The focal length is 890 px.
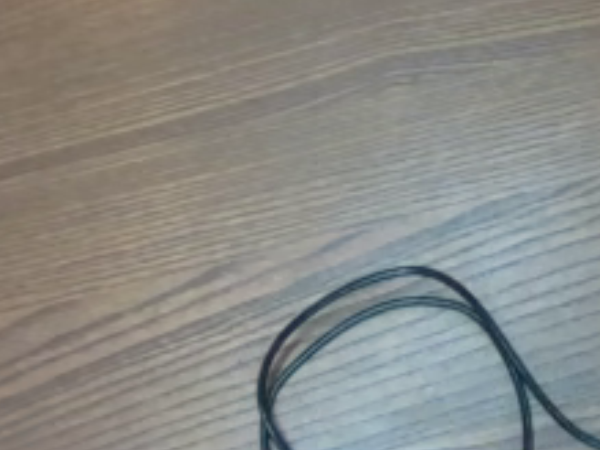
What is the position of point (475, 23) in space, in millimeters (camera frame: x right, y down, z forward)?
(107, -122, 525)

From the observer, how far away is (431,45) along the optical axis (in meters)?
0.53

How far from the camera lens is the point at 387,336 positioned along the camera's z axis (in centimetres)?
49.2

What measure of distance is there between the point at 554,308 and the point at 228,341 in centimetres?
18.0

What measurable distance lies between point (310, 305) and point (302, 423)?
63 millimetres

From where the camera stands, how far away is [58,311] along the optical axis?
53.0cm

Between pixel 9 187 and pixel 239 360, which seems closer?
pixel 239 360

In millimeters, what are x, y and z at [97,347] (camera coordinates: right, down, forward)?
(-111, 67, 521)

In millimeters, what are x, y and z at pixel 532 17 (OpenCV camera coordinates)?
(142, -125, 520)

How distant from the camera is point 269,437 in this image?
0.49 metres

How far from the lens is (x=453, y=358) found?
1.582 feet

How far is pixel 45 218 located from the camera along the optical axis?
0.55m

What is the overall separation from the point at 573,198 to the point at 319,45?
0.588 feet

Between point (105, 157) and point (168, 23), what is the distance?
9.3 cm

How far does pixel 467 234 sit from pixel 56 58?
280mm

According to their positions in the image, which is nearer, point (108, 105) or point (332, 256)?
point (332, 256)

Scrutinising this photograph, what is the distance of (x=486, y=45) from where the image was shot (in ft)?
1.71

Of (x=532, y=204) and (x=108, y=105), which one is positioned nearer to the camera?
(x=532, y=204)

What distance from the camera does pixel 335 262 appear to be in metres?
0.51

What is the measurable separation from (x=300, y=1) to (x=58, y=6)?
0.514 feet

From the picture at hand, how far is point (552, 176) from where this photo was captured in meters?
0.49
